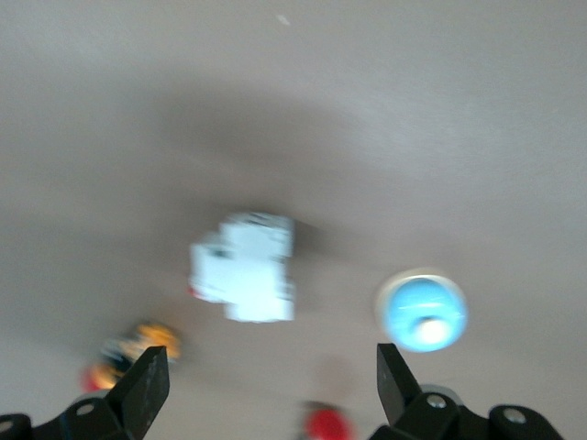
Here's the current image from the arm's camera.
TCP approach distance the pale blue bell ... 97 mm
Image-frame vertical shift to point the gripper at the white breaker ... up
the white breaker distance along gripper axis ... 100 mm
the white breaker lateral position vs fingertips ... 25 mm left
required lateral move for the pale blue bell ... right
